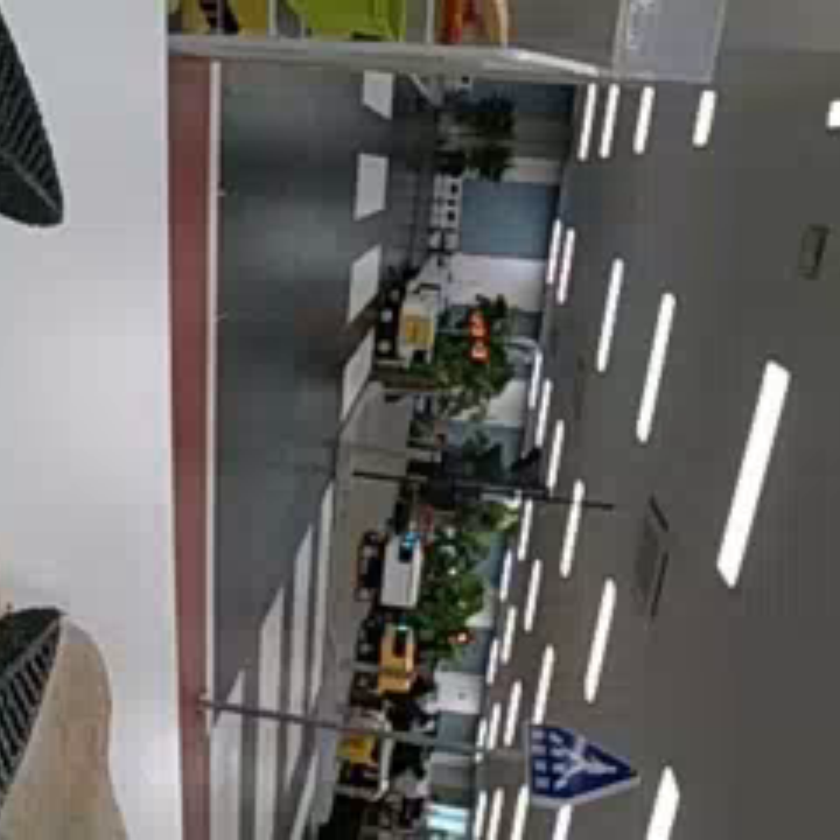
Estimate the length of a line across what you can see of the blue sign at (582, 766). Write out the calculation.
Actual size: about 43.6 cm
Endpoints: (530, 766), (628, 766)
Apparent size = 628 - 530 = 98 px
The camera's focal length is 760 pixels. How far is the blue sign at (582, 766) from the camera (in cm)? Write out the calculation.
Depth = focal length * actual size / apparent size = 760 * 43.6 / 98 = 338.1 cm
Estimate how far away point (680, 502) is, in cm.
525.5
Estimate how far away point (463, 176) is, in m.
13.45
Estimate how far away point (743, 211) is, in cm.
473.1
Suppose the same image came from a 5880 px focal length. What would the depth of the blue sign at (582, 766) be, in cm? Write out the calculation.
Depth = focal length * actual size / apparent size = 5880 * 43.6 / 98 = 2616.0 cm
